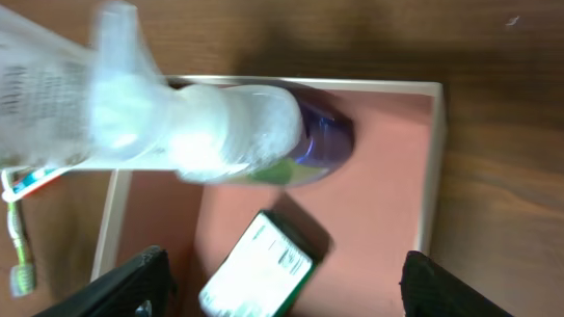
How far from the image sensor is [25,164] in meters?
0.14

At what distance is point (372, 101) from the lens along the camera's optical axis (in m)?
0.18

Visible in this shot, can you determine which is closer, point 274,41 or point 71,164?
point 71,164

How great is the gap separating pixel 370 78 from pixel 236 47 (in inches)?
5.03

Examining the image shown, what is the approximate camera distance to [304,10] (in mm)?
275

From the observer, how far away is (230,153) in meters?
0.15

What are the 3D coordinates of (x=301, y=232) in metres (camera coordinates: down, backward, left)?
(0.055, -0.254, -0.015)

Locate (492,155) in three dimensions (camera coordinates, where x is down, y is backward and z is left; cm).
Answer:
(-0.2, -20.5, -12.9)

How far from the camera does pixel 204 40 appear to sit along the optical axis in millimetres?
322

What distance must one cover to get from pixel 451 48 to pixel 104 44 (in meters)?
0.21

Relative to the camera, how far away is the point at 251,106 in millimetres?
158

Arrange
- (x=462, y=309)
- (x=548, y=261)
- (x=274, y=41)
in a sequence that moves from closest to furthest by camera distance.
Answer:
1. (x=462, y=309)
2. (x=548, y=261)
3. (x=274, y=41)

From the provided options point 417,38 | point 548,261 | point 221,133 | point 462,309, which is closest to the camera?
point 462,309

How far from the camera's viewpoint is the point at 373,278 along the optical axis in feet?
0.74

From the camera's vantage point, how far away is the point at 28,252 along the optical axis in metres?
0.41

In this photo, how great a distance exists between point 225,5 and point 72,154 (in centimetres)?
21.7

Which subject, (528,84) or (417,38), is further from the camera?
(417,38)

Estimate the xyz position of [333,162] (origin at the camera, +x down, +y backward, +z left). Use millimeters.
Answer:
(3, -219, -34)

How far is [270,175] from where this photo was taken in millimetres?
179

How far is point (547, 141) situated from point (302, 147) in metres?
0.14

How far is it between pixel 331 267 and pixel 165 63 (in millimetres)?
254

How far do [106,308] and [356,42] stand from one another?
0.777 ft

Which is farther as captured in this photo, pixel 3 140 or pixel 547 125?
pixel 547 125
